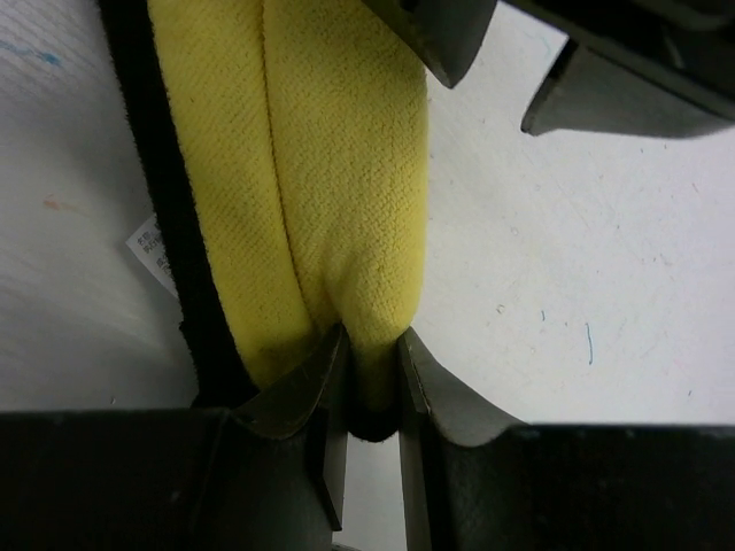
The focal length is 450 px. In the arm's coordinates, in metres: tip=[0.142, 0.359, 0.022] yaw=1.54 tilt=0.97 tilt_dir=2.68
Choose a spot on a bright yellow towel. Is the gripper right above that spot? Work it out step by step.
Bright yellow towel: at (310, 172)
Spot straight below the gripper: (372, 337)
Gap right in the image ≈ -0.029 m
Gap up in the image ≈ 0.047 m
Image right, in the arm's axes = (cos(yaw), sin(yaw)) = (cos(1.54), sin(1.54)) = (0.031, 1.000)
Image up, in the arm's axes = (-sin(yaw), cos(yaw)) = (-1.000, 0.031)
Move = gap right * image right + gap up * image up = -0.029 * (0.031, 1.000) + 0.047 * (-1.000, 0.031) = (-0.048, -0.028) m
New position = tip + move = (0.142, 0.359) + (-0.048, -0.028) = (0.094, 0.331) m
Distance to move = sqrt((-0.048)^2 + (-0.028)^2) = 0.056 m
Lined up (within 0.02 m)? 0.056 >= 0.02, so no
